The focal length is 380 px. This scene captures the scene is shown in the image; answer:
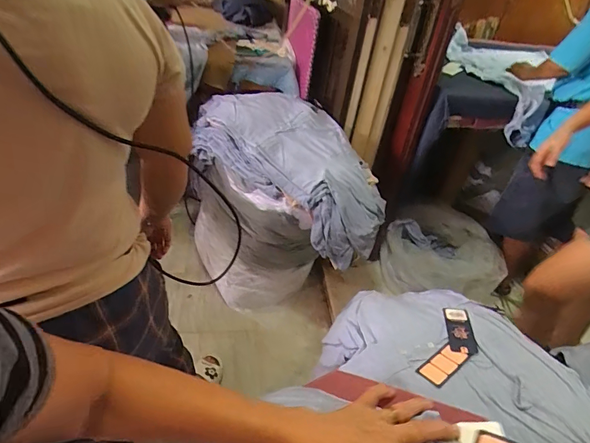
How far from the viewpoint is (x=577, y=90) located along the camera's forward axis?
126.9 cm

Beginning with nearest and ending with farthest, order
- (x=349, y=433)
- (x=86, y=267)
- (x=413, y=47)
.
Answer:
1. (x=349, y=433)
2. (x=86, y=267)
3. (x=413, y=47)

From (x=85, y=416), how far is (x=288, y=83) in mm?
1706

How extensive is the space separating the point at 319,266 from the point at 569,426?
118.3 cm

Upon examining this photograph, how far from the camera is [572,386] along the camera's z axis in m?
0.615

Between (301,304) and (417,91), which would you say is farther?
(301,304)

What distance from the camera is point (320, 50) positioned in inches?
62.74

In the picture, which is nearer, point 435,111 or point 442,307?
point 442,307

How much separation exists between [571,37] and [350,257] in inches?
39.05

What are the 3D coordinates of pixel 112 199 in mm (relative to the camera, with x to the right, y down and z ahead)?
(-242, -29, 508)

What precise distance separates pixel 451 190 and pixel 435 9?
3.031 feet

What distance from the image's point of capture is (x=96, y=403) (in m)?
0.337

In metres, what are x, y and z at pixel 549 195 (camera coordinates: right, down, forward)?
(0.971, -0.098, 1.464)

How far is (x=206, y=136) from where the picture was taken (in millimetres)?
1438

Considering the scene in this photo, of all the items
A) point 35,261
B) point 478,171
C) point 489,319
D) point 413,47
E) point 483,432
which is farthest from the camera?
point 478,171

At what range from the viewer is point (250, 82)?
1.644 meters

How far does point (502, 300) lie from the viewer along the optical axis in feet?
5.777

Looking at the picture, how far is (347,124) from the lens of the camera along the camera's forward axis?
149.6cm

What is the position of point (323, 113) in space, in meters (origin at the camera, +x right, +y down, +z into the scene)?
(0.108, -0.406, 1.446)

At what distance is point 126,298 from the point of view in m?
0.579

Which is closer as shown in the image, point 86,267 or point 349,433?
point 349,433

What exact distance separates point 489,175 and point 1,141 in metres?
1.890

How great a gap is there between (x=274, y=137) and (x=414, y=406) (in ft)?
3.374
